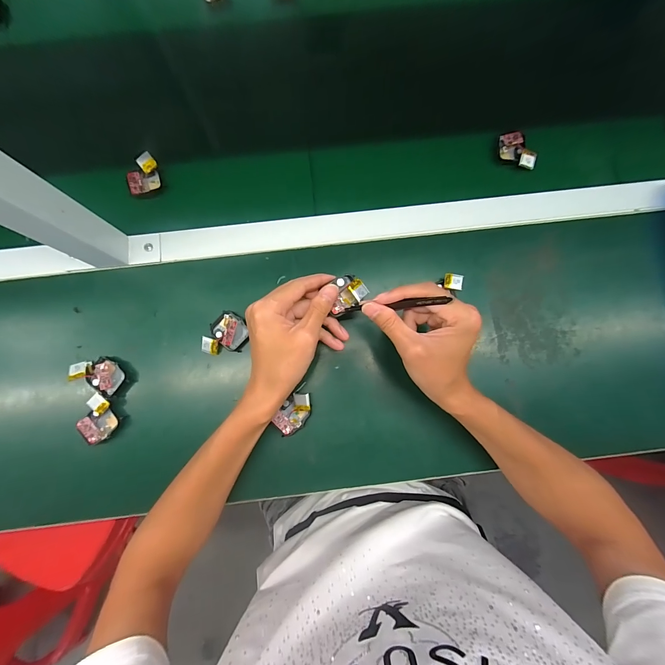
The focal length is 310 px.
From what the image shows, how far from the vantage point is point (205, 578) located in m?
0.963

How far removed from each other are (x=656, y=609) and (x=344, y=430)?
0.286 metres

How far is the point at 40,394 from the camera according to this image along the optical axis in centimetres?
37.7

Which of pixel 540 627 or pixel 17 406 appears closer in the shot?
pixel 540 627

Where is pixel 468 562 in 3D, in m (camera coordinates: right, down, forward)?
(0.146, 0.247, 0.336)

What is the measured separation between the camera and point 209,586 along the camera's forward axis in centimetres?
95.8

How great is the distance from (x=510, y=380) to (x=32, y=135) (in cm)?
83.4

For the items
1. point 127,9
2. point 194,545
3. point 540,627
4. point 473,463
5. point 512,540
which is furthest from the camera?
point 512,540

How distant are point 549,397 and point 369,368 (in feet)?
0.729

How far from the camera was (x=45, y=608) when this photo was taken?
77.7 centimetres

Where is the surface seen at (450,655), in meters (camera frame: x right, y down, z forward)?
(0.080, 0.221, 0.214)

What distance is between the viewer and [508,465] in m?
0.339

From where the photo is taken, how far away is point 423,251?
0.406 metres

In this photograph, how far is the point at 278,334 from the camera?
292 millimetres

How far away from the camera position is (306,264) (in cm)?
40.4

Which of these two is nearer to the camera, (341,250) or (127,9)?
(341,250)

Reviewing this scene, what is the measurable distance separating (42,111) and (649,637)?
0.965 m

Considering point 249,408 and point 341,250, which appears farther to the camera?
point 341,250

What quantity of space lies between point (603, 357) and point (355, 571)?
1.262 feet

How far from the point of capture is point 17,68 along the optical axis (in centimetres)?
48.0

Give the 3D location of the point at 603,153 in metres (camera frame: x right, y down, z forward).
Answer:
(0.353, -0.234, 0.410)

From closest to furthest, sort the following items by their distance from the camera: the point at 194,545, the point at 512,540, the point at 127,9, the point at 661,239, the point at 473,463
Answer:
the point at 194,545 → the point at 473,463 → the point at 661,239 → the point at 127,9 → the point at 512,540

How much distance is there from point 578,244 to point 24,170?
596 mm
